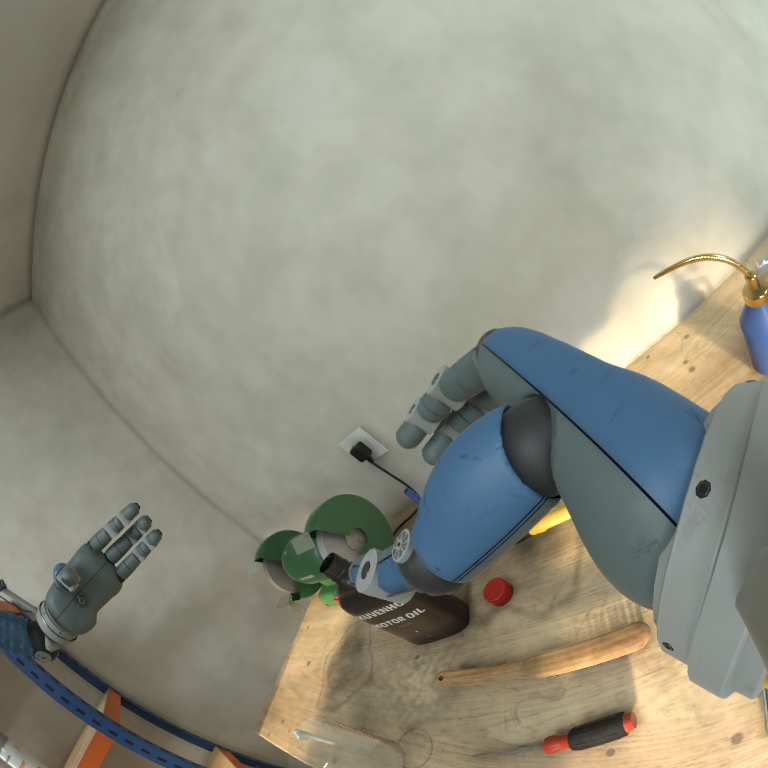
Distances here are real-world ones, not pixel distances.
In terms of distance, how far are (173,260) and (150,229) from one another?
109mm

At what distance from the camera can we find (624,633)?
19.7 centimetres

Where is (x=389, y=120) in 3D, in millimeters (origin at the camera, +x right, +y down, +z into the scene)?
(8, -404, 410)

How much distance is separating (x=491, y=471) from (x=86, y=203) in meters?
1.148

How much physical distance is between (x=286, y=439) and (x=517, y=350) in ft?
2.449

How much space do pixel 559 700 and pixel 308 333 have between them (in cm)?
69.2

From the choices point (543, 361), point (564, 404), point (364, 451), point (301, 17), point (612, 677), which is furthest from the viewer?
point (364, 451)

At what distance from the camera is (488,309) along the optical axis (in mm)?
530

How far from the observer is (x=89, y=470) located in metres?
0.833

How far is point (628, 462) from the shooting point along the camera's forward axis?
6.5cm

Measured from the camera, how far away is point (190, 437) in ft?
3.069

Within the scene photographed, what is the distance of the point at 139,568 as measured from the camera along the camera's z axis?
78.1 cm

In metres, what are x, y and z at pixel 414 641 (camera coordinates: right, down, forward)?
(0.047, 0.393, 0.412)

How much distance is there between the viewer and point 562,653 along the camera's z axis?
9.11 inches

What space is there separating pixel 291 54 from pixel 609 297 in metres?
0.681

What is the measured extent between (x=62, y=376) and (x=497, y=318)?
149.7 cm

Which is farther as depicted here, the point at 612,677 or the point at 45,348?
the point at 45,348

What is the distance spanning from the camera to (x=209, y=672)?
0.703 metres

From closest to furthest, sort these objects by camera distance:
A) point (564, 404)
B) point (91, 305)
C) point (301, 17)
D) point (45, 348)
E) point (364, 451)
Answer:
1. point (564, 404)
2. point (301, 17)
3. point (364, 451)
4. point (91, 305)
5. point (45, 348)

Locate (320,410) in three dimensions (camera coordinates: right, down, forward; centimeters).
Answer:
(-13.9, 5.8, 73.1)

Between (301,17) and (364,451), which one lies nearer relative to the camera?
(301,17)

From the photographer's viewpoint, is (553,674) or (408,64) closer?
(553,674)

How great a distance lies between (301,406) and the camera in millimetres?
739
